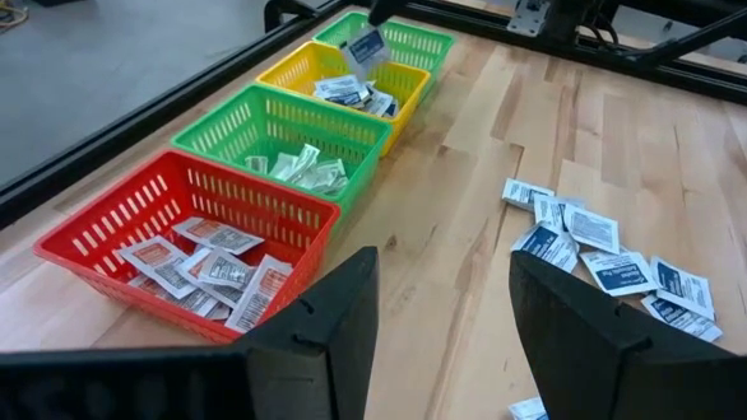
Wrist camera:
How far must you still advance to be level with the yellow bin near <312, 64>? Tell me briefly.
Estimated 41.5cm.

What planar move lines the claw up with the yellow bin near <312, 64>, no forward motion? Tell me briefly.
Just 12.9cm to the left and 3.5cm up.

